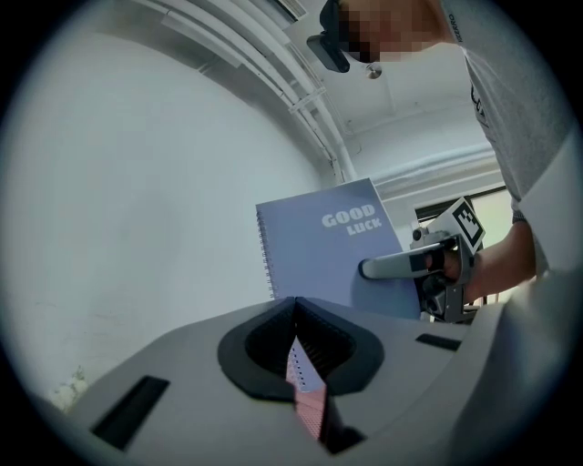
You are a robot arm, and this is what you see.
The depth at point column 413, row 174 is 43 in.
distance from point column 326, row 110 to point column 366, row 124 is roughly 37 in
As the crow flies, point column 239, row 168 to point column 289, row 193 is 19 in.
The camera is separated from point column 326, row 110 by 41 in.
Point column 366, row 124 appears at a camera distance of 60 in.
Point column 239, row 168 sits 29 in from the camera.
The camera sees point column 289, row 193 at a depth of 43 in.
The estimated depth of point column 265, row 107 from the camera is 41 in.
